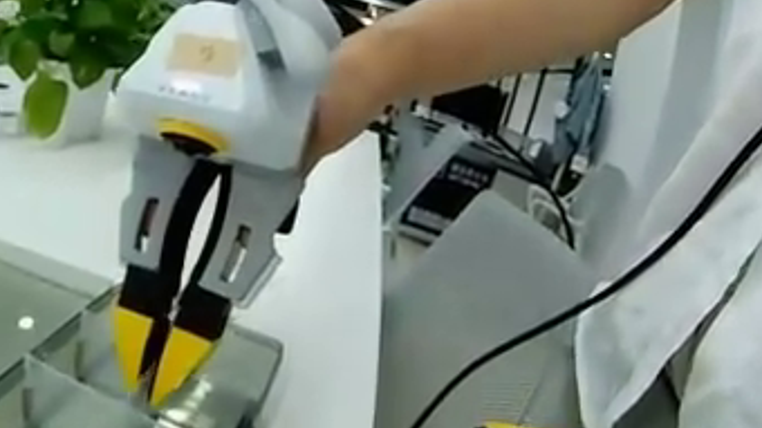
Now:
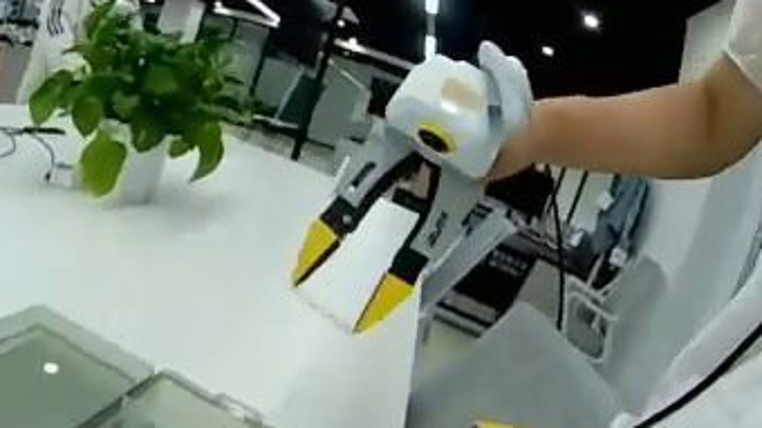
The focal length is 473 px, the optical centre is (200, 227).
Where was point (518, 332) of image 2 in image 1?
[482, 221]
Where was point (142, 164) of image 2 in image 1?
[85, 101]
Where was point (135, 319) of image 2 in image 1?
[92, 245]
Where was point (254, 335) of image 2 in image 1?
hidden
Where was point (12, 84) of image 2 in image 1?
out of view
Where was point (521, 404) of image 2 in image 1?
[495, 285]
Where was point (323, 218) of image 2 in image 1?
moved
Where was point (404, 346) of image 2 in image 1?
[370, 250]
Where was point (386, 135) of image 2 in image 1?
moved
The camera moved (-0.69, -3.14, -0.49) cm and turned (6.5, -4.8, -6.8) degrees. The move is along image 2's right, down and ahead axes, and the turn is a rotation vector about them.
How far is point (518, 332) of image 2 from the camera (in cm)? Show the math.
Same point in image 1: (482, 221)
Lens distortion: too large to triangulate
Depth ≈ 36.4 cm
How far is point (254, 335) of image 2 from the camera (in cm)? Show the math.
Same point in image 1: hidden, so can't triangulate
Depth ≈ 49.1 cm
